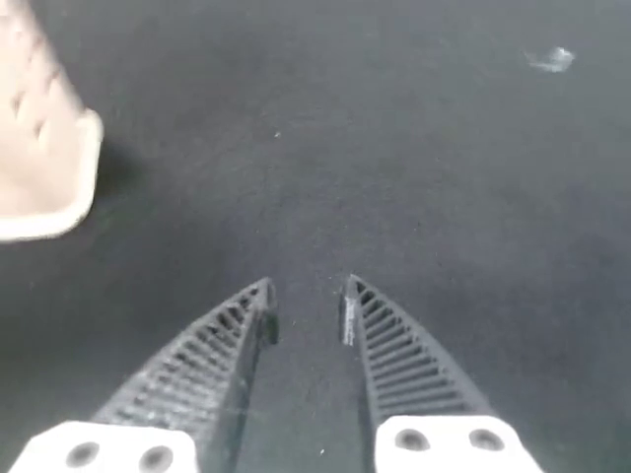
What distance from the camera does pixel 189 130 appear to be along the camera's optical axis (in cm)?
24.6

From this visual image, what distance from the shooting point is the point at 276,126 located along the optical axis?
244 millimetres

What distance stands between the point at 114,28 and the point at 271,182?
0.16m

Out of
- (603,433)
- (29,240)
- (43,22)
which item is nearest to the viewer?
(603,433)

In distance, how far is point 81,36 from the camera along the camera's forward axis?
285 millimetres

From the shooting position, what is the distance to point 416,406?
8.7cm

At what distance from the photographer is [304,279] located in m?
0.20

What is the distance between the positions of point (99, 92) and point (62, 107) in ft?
0.16

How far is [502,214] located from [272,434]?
14.2 centimetres

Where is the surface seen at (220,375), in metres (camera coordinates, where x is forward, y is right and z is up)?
(0.094, -0.019, -0.031)

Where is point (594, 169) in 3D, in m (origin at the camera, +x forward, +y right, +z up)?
(0.220, 0.139, 0.029)

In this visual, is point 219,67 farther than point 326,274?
Yes

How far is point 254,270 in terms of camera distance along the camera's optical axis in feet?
0.68

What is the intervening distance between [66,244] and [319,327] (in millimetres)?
130

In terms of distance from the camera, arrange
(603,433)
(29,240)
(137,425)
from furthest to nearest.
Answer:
(29,240) → (603,433) → (137,425)

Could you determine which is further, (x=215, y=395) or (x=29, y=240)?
(x=29, y=240)

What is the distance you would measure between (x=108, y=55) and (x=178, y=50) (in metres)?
0.04

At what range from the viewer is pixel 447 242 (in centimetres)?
20.8

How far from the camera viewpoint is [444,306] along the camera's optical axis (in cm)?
19.5

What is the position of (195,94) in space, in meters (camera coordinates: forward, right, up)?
(0.258, -0.065, 0.078)

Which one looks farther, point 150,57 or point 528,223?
point 150,57

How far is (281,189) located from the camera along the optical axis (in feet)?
0.74

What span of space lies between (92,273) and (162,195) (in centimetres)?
5.0
